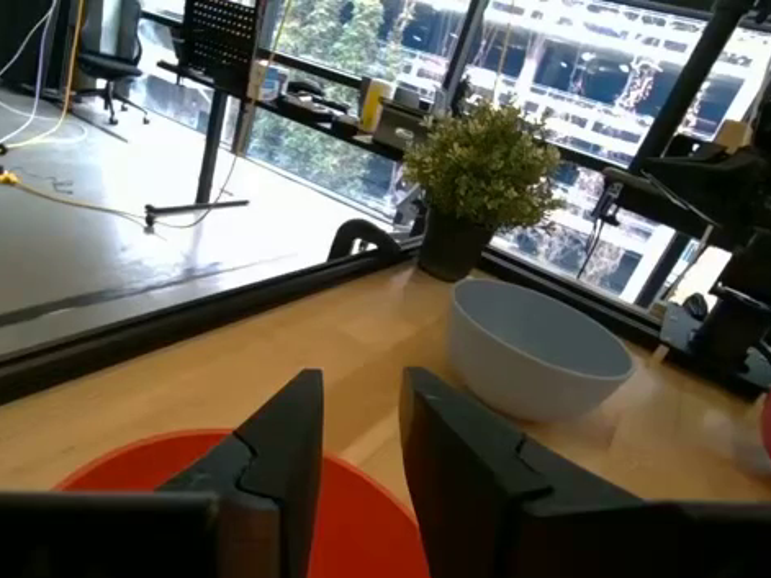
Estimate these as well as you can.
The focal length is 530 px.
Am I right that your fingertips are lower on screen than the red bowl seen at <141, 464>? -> No.
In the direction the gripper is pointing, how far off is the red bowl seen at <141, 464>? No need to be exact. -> 72 mm more.
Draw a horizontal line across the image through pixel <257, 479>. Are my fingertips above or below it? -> The fingertips appear above pixel <257, 479> in the image.
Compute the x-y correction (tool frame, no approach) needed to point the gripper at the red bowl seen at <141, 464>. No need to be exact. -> Translate 77 mm to the left and 73 mm down.
